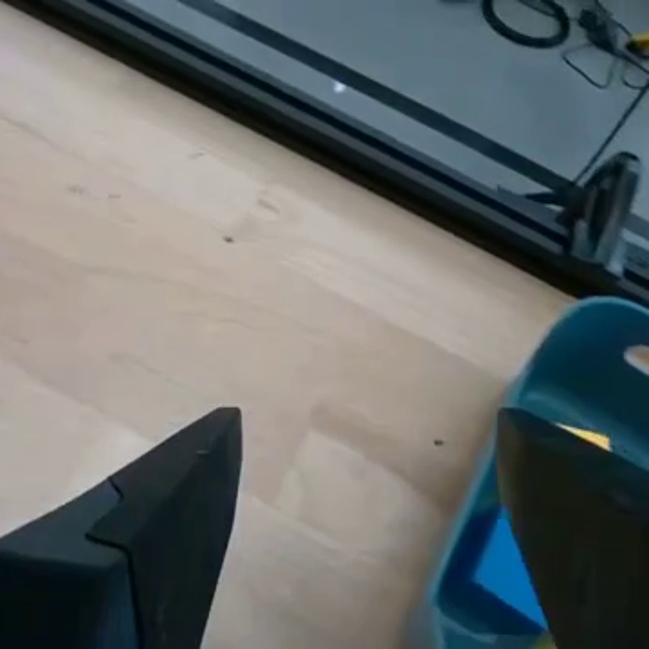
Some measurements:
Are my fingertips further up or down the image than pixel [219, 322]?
In the image, the fingertips appear further down.
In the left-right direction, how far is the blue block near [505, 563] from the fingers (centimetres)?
Close to 5.0 centimetres to the right.
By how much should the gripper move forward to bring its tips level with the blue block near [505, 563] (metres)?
Close to 0.050 metres.
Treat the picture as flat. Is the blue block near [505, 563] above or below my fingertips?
The blue block near [505, 563] appears below the fingertips in the picture.
